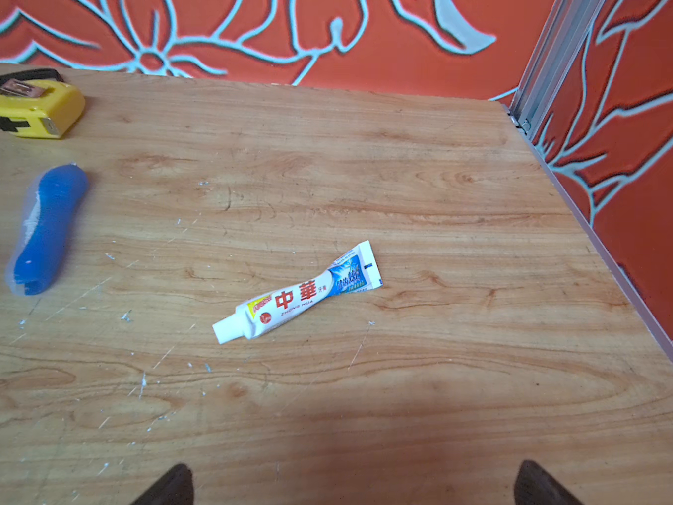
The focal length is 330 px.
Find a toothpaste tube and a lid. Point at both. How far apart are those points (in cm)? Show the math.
Toothpaste tube: at (350, 276), depth: about 20.5 cm
Lid: at (228, 329), depth: about 17.8 cm
Difference across the image: about 7.1 cm
Depth difference = 20.5 - 17.8 = 2.7 cm
Straight-line distance = sqrt(difference across the image^2 + depth difference^2) = sqrt(7.1^2 + 2.7^2) = 7.6 cm
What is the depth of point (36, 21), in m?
0.357
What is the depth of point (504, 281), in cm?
24.0
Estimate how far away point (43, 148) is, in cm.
27.3
